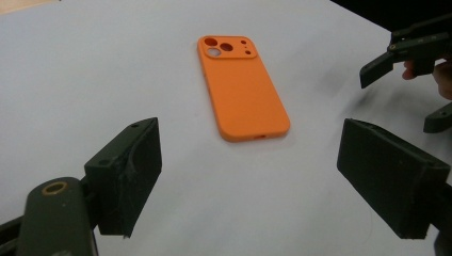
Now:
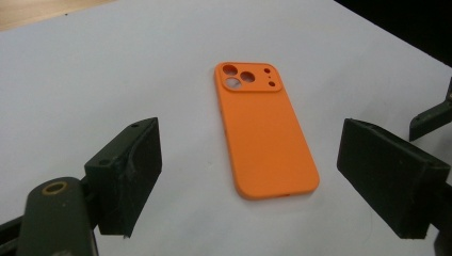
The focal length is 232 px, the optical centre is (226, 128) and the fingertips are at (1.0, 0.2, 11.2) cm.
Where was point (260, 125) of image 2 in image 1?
[239, 84]
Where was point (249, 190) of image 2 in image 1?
[231, 132]
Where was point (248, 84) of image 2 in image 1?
[227, 53]
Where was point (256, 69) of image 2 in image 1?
[234, 41]
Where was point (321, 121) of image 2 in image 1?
[291, 82]
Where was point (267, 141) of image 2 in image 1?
[244, 95]
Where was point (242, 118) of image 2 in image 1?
[223, 79]
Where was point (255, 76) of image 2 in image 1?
[233, 46]
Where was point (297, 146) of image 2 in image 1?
[271, 99]
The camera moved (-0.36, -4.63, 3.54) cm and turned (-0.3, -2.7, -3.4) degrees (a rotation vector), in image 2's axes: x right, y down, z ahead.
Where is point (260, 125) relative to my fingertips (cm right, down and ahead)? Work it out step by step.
Match in image 1: (239, 84)
Lens distortion: small
Without the rotation = (239, 84) rotated by (0.3, 2.7, 3.4) degrees = (253, 84)
Parallax in y = 84 − 125 = -41 px
Pixels from centre = 84 − 128 = -44 px
Depth = (focal length × move down − pixels from centre × move ahead) / parallax = (232 × (-4.63) − (-44) × 3.54) / (-41) = (-1074.16 − (-155.76)) / (-41) = -918.4 / (-41) = 22.4 cm
Right of the camera = (x − centre x) × depth / focal length = (260 − 226) × 22.4 / 232 = 3.3 cm
Down from the camera = (y − centre y) × depth / focal length = (125 − 128) × 22.4 / 232 = -0.3 cm
From the fingertips = (right, down, depth) − fingertips = (3.3, -0.3, 22.4) − (1.0, 0.2, 11.2) = (2.3, -0.5, 11.2) cm
If I closed now, would that point be between the fingertips? no
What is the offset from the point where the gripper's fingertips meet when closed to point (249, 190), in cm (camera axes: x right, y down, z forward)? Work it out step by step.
Match in image 1: (231, 132)
Lens distortion: small
Without the rotation = (231, 132) rotated by (0.3, 2.7, 3.4) degrees = (242, 131)
Parallax in y = 131 − 190 = -59 px
Pixels from centre = 131 − 128 = 3 px
Depth = (focal length × move down − pixels from centre × move ahead) / parallax = (232 × (-4.63) − 3 × 3.54) / (-59) = (-1074.16 − 10.62) / (-59) = -1084.78 / (-59) = 18.4 cm
Right of the camera = (x − centre x) × depth / focal length = (249 − 226) × 18.4 / 232 = 1.8 cm
Down from the camera = (y − centre y) × depth / focal length = (190 − 128) × 18.4 / 232 = 4.9 cm
From the fingertips = (right, down, depth) − fingertips = (1.8, 4.9, 18.4) − (1.0, 0.2, 11.2) = (0.8, 4.7, 7.2) cm
If I closed now, would that point be between the fingertips? no
